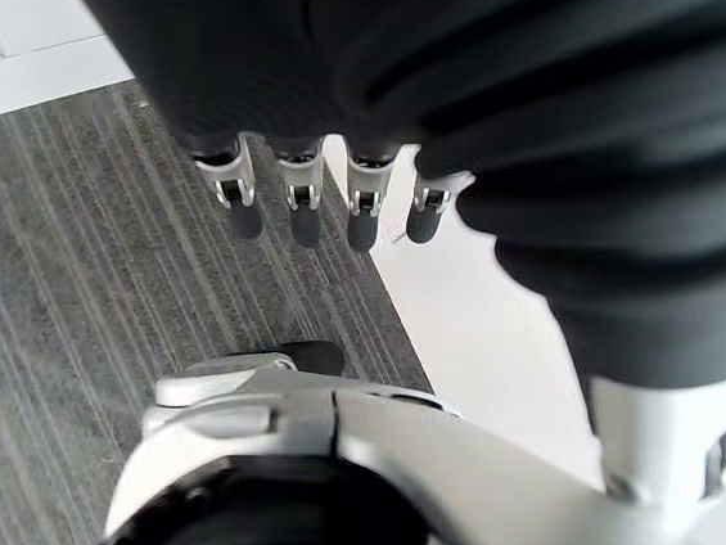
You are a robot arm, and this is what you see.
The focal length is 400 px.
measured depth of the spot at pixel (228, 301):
643 millimeters
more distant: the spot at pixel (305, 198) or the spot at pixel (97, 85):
the spot at pixel (97, 85)
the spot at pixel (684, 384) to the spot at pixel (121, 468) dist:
695 millimeters
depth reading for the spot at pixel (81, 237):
619 millimeters
